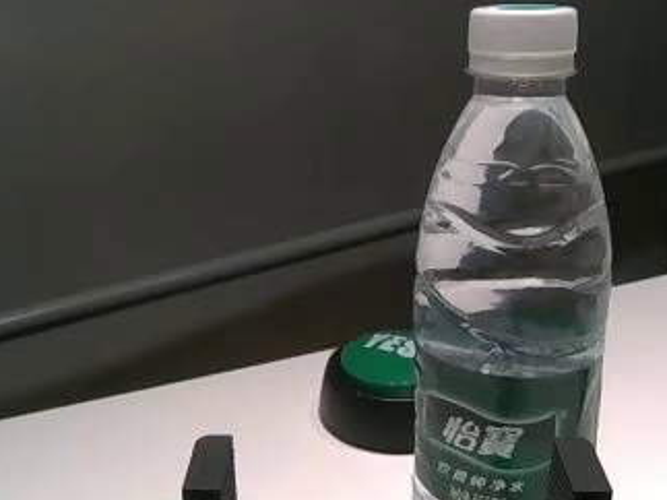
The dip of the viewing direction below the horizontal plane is 21°.
